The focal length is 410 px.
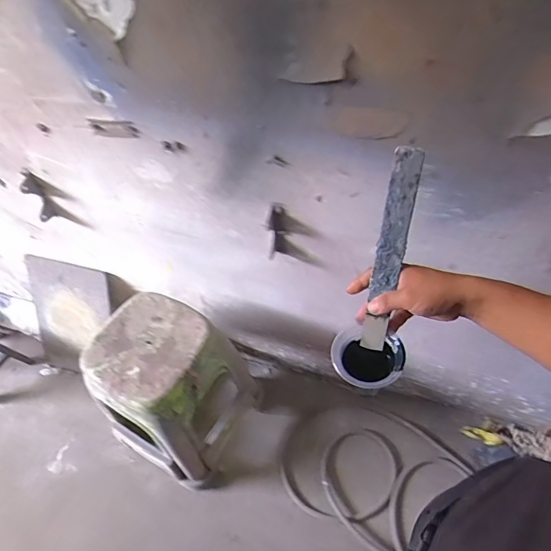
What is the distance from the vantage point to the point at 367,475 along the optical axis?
4.417 ft

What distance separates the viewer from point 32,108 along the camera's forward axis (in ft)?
2.930

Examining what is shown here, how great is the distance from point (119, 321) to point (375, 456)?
3.059 feet

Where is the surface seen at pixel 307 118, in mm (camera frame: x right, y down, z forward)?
(57, -279, 731)

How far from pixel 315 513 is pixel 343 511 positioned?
0.088 meters

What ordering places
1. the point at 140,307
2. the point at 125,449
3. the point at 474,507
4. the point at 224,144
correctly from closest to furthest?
the point at 474,507
the point at 224,144
the point at 140,307
the point at 125,449

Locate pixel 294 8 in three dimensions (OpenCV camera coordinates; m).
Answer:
(0.028, -0.387, 0.597)

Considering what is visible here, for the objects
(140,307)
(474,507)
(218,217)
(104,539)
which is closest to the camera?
(474,507)

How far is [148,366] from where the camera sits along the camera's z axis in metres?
1.031

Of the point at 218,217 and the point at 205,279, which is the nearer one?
the point at 218,217

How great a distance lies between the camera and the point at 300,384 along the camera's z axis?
5.120 ft

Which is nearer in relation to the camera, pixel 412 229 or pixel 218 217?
pixel 412 229

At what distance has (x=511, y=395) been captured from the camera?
4.311 ft

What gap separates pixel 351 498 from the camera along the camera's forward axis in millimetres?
1308

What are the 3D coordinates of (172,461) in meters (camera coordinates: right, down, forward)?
(-0.310, 0.558, 1.236)

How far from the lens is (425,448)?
137.9 cm

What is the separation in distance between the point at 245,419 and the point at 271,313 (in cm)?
39.9

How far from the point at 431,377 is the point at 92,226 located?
1.153m

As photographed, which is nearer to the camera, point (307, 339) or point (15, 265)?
point (307, 339)

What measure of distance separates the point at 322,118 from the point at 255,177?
205 millimetres

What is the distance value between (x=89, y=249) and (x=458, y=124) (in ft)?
3.610

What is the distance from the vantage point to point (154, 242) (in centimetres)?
117.4

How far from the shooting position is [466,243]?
85.4 cm
